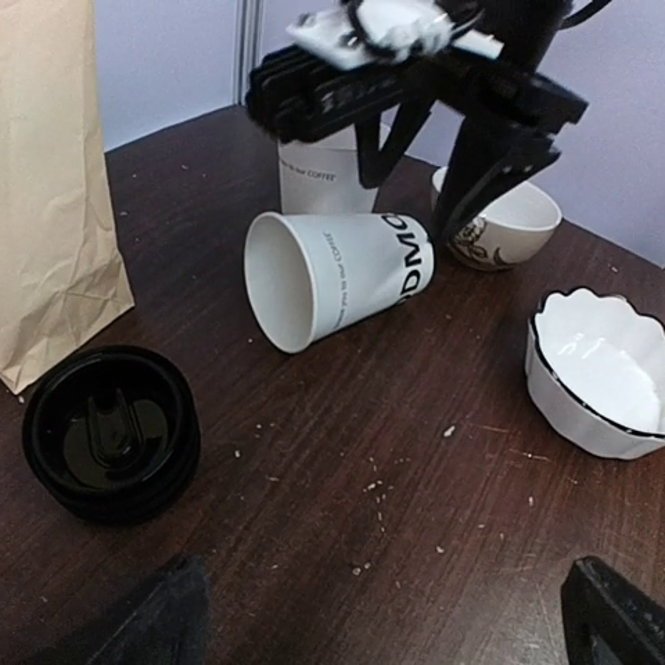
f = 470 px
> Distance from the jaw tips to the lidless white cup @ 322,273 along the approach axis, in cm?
18.9cm.
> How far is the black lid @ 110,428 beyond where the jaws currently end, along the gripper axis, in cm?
10.6cm.
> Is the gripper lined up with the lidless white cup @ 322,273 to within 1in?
No.
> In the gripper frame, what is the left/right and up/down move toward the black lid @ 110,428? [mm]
Left by 140mm, down by 36mm.
